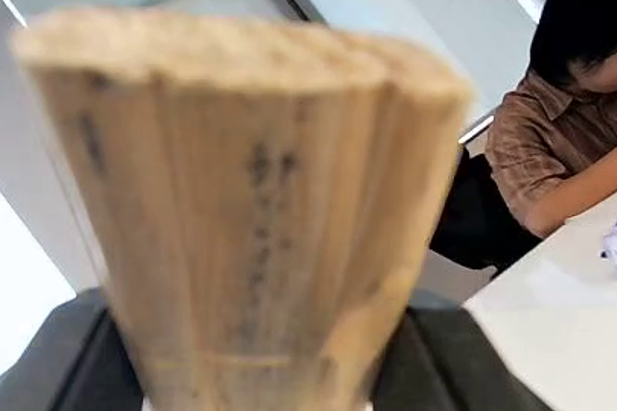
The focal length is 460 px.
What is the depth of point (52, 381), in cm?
6.2
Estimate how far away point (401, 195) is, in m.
0.062
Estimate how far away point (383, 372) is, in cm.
8.0
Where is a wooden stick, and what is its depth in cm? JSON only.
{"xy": [259, 165], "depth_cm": 5.8}
